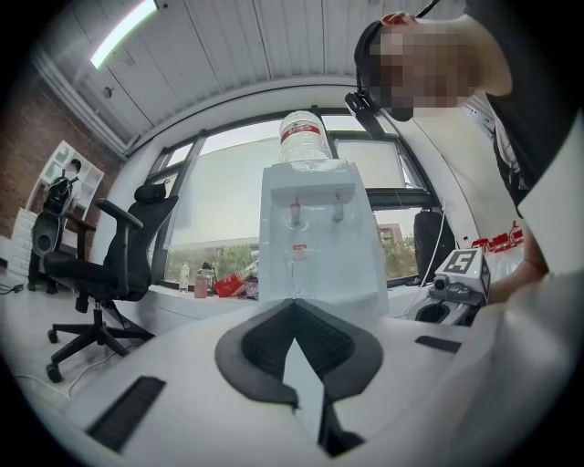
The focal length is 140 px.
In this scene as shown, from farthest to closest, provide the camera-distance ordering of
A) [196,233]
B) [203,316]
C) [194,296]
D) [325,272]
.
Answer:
[196,233] → [194,296] → [203,316] → [325,272]

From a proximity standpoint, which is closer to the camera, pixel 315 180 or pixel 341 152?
pixel 315 180

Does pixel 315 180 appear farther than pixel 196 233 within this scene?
No

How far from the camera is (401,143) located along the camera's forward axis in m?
1.11

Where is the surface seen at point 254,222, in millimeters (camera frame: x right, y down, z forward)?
(-303, -91, 1079)

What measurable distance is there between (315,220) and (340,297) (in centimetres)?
20.6

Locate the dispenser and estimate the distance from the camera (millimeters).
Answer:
(319,245), 346 millimeters

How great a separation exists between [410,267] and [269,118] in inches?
91.92

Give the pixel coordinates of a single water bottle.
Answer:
[303,137]

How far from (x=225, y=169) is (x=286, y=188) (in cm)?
131.0

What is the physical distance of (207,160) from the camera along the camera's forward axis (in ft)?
4.68

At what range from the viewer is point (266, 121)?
5.124 feet

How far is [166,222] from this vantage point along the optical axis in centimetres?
112.4

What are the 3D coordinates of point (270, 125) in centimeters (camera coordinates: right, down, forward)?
(-28.2, -143.2, 153.3)

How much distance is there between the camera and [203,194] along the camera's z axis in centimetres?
125.3

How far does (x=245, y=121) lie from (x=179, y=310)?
223.2 cm

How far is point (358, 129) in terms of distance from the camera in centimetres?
138.3

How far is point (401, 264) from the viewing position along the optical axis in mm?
938

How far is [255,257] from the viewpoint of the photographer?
758 mm
